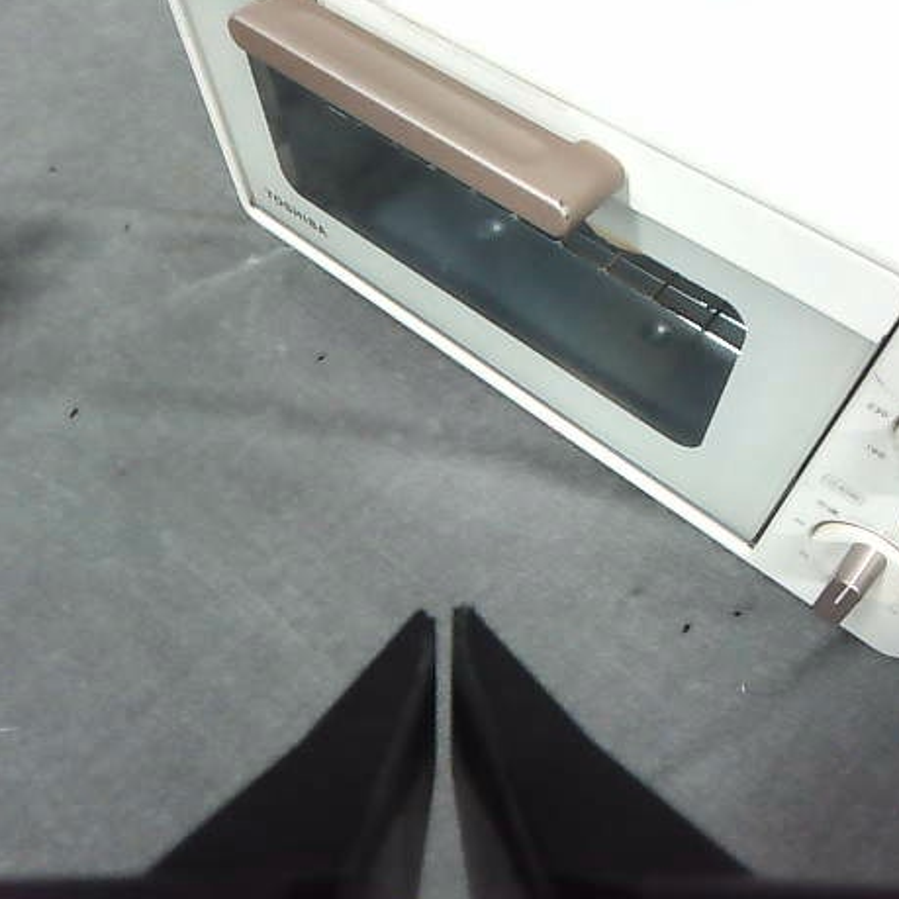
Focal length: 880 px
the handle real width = 2.4 cm
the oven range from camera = 30.9 cm
